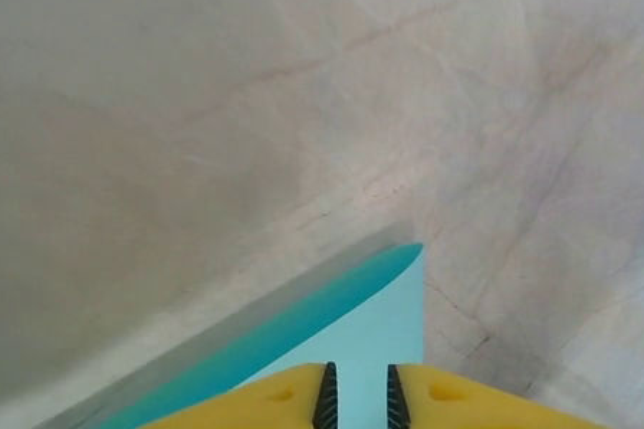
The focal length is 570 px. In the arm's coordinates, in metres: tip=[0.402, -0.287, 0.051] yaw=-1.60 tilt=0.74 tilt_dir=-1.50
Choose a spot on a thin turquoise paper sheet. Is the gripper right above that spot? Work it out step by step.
Thin turquoise paper sheet: at (360, 323)
Going straight down, the gripper lands at: (261, 312)
Offset right in the image ≈ 0.024 m
Offset up in the image ≈ -0.013 m
Image right, in the arm's axes = (cos(yaw), sin(yaw)) = (cos(-1.60), sin(-1.60)) = (-0.029, -1.000)
Image up, in the arm's axes = (-sin(yaw), cos(yaw)) = (1.000, -0.029)
Move = offset right · image right + offset up · image up = 0.024 · (-0.029, -1.000) + (-0.013) · (1.000, -0.029) = (-0.014, -0.024) m
New position = tip + move = (0.402, -0.287) + (-0.014, -0.024) = (0.388, -0.311) m
Distance to move = √((-0.014)² + (-0.024)²) = 0.028 m
Lined up (within 0.02 m)? 0.028 ≥ 0.02, so no
